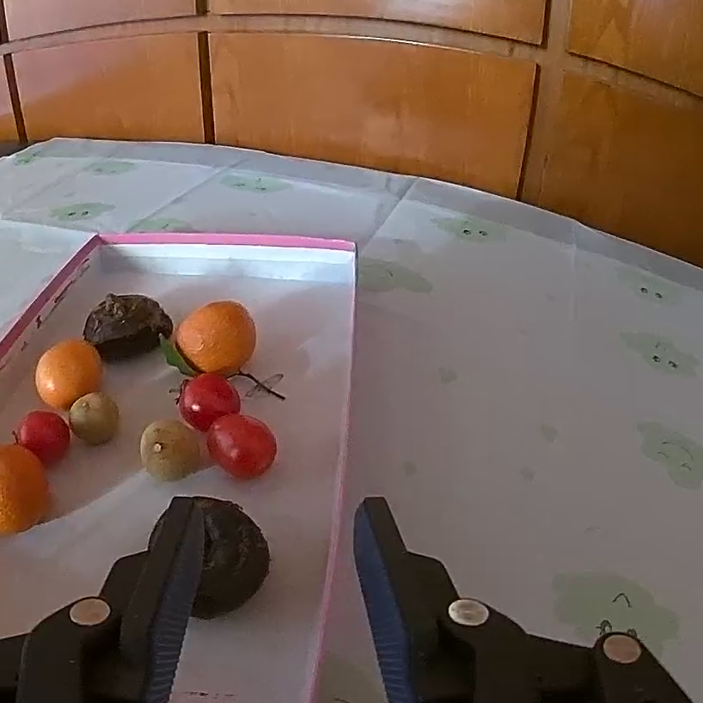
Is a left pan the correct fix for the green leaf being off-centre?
yes

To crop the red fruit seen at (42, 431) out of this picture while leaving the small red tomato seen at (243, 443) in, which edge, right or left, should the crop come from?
left

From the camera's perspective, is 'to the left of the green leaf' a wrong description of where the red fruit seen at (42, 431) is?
no

